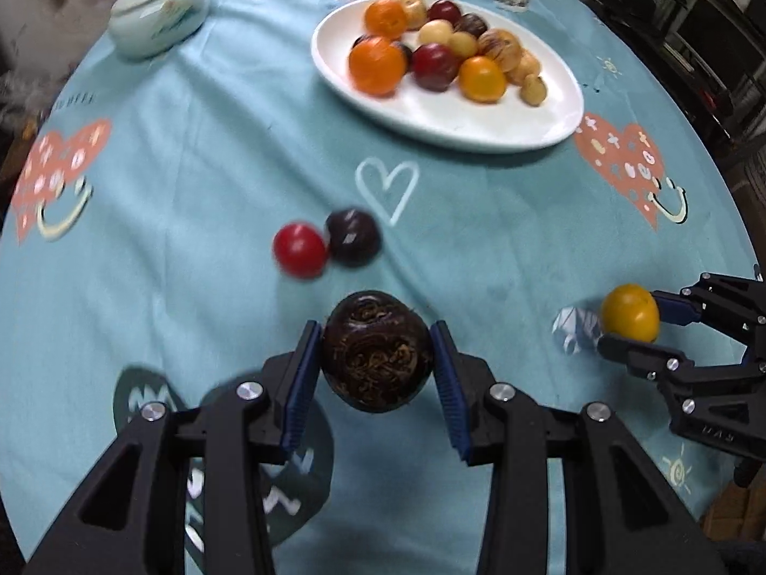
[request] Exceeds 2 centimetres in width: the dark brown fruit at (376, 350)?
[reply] Yes
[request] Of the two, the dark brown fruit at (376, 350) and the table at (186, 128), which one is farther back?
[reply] table
